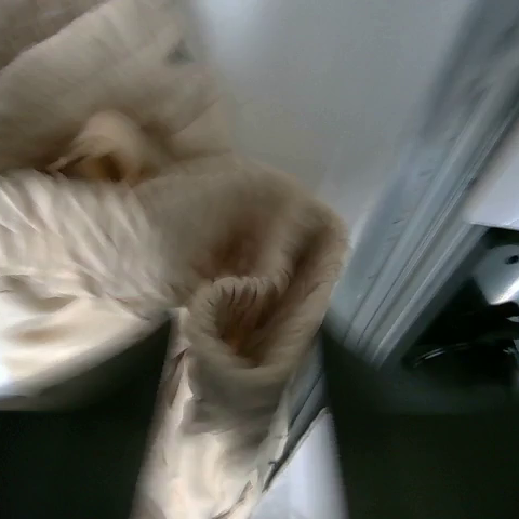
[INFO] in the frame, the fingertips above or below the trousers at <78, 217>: below
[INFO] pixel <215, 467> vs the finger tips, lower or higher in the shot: lower
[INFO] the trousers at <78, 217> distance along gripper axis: 18 mm
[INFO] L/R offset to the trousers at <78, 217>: left: 54 mm
